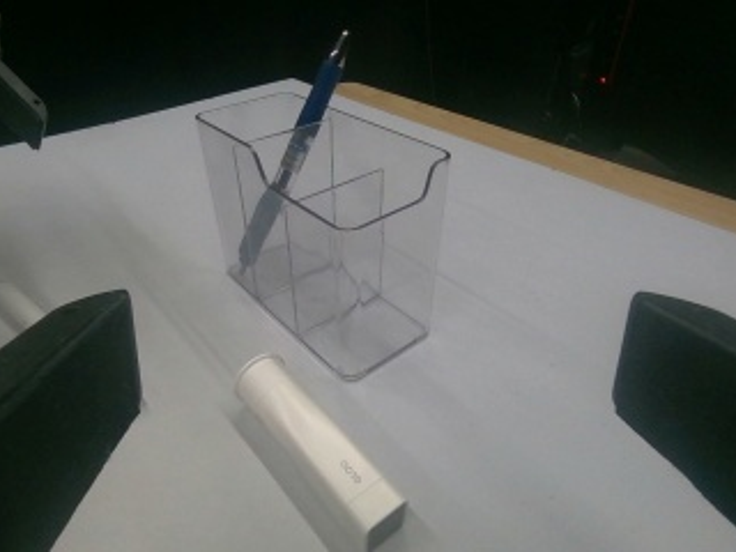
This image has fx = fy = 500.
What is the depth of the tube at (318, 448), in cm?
19.3
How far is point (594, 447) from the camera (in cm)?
20.9
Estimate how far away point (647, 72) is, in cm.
176.3
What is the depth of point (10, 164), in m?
0.480
